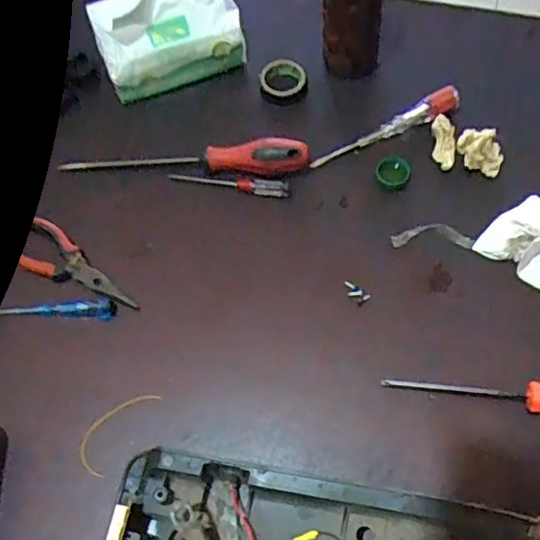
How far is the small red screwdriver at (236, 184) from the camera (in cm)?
58.4
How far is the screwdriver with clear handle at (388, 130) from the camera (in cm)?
59.7
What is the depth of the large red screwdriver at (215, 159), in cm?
58.5
